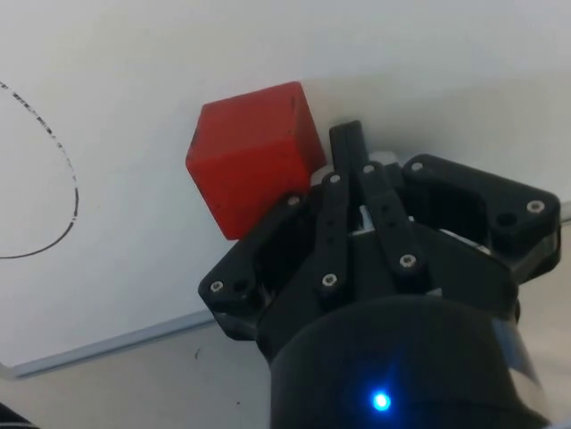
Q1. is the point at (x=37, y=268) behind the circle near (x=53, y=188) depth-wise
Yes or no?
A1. Yes

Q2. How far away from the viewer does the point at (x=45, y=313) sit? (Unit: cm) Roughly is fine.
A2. 40 cm

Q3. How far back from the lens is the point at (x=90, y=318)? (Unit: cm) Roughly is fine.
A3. 40 cm

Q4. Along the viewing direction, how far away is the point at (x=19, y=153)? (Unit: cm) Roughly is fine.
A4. 30 cm

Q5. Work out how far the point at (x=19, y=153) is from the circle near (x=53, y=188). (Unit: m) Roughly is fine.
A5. 0.03 m

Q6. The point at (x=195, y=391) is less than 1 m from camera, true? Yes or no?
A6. Yes

